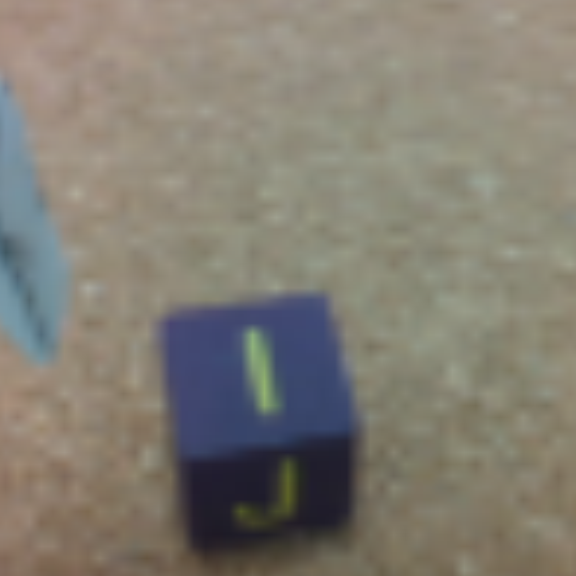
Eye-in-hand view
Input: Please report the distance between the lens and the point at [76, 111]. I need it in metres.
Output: 0.338 metres.
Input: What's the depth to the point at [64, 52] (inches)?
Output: 13.9 inches.
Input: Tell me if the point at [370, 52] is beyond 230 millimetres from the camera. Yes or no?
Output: Yes.
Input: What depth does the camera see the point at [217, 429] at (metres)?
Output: 0.233 metres.
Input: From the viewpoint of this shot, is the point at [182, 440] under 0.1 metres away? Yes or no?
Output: No.
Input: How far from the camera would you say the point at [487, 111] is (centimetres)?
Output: 34.1 centimetres.
